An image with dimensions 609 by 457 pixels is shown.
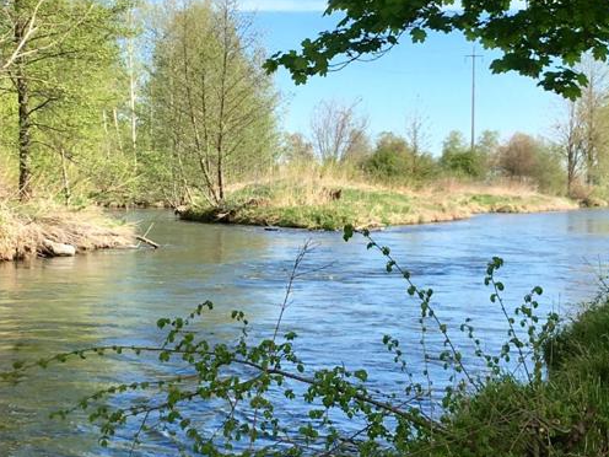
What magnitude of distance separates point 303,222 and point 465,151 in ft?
91.7

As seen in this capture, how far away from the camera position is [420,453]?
3.25 metres

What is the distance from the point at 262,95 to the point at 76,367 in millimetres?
31449

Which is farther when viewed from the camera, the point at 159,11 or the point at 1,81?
the point at 159,11

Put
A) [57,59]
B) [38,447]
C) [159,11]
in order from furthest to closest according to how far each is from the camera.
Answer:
[159,11]
[57,59]
[38,447]

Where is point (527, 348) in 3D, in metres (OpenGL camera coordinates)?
(2.19, -1.18, -8.11)

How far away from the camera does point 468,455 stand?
10.1 feet

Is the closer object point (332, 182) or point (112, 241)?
point (112, 241)

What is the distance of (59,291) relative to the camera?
41.7 ft

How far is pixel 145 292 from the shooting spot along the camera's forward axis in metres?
12.7

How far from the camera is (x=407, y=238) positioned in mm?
24400

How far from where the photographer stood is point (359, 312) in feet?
35.2

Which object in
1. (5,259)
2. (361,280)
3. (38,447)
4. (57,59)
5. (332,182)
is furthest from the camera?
(332,182)

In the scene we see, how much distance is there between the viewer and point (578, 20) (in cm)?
524

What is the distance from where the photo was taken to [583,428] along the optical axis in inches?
128

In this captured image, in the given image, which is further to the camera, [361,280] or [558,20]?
[361,280]

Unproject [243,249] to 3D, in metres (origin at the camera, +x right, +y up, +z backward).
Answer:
(-1.50, -0.53, -20.30)

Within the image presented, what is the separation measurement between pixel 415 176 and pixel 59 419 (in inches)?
1602

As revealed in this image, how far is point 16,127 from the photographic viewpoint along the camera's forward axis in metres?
26.2

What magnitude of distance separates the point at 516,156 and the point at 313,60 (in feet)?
198

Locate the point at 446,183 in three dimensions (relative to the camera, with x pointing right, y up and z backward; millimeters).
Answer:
(8112, 2572, -47082)

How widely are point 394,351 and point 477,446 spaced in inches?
191

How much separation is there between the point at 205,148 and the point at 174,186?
430 cm
